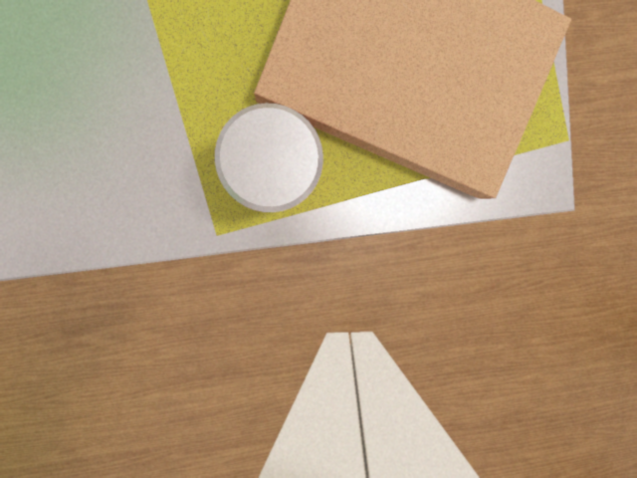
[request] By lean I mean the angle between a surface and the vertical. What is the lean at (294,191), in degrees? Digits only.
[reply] 89
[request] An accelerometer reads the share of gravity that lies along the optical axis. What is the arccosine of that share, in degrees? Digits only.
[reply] 7
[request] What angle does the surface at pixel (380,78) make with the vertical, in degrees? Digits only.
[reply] 90
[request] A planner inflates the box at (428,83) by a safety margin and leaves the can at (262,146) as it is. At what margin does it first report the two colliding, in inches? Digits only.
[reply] 0.6
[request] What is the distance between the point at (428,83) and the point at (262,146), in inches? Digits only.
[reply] 7.0
